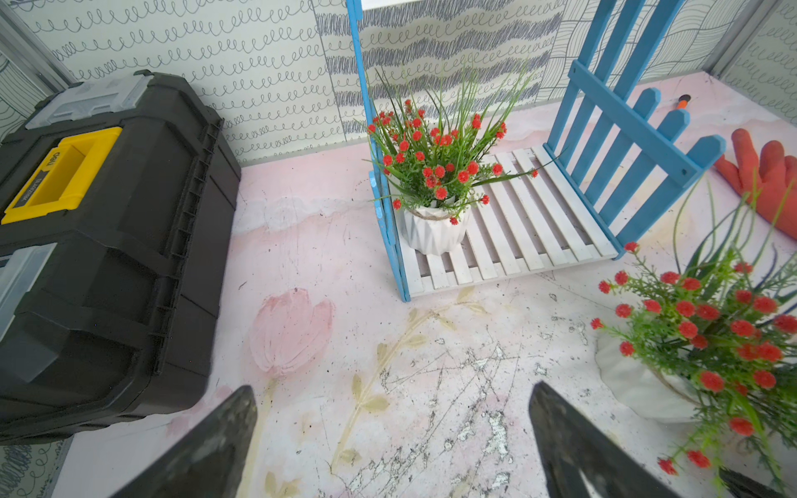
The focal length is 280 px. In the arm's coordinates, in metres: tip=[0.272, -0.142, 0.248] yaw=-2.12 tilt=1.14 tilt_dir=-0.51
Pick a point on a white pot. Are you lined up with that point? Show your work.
White pot: at (662, 403)
Where the gripper would land if it went straight down: (414, 450)
Gap right in the picture: about 0.224 m
Gap up in the picture: about 0.027 m
Picture right, in the arm's axes = (cos(yaw), sin(yaw)) = (cos(-2.12), sin(-2.12)) = (-0.522, -0.853)
Picture up, in the arm's axes = (-sin(yaw), cos(yaw)) = (0.853, -0.522)
Move = gap right * picture right + gap up * picture up = 0.224 * (-0.522, -0.853) + 0.027 * (0.853, -0.522) = (-0.094, -0.205) m
Goal = tip + move = (0.272, -0.142) + (-0.094, -0.205) = (0.178, -0.347) m
Length of the move = sqrt((-0.094)^2 + (-0.205)^2) = 0.226 m
Lined up (within 0.02 m)? 0.226 >= 0.02, so no
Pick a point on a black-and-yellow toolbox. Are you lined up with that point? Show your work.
Black-and-yellow toolbox: at (120, 170)
Where the gripper would land if it went straight down: (414, 450)
Gap right in the picture: about -0.282 m
Gap up in the picture: about 0.212 m
Picture right, in the arm's axes = (cos(yaw), sin(yaw)) = (cos(-2.12), sin(-2.12)) = (-0.522, -0.853)
Picture up, in the arm's axes = (-sin(yaw), cos(yaw)) = (0.853, -0.522)
Move = gap right * picture right + gap up * picture up = -0.282 * (-0.522, -0.853) + 0.212 * (0.853, -0.522) = (0.328, 0.130) m
Goal = tip + move = (0.272, -0.142) + (0.328, 0.130) = (0.600, -0.012) m
Length of the move = sqrt(0.328^2 + 0.130^2) = 0.353 m
Lined up (within 0.02 m)? 0.353 >= 0.02, so no
